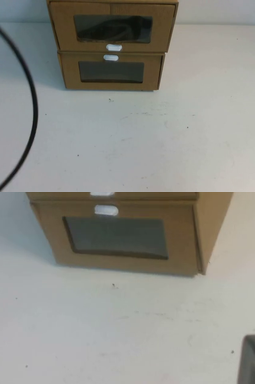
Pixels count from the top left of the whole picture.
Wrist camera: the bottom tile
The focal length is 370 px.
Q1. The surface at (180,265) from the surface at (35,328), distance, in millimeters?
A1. 249 millimeters

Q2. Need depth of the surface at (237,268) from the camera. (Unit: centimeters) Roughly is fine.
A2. 57 centimeters

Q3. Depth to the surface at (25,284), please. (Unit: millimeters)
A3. 668 millimeters

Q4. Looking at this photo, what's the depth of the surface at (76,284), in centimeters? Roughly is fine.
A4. 63 centimeters

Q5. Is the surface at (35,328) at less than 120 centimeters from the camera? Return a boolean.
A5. true

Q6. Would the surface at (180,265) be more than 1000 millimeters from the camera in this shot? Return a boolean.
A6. false

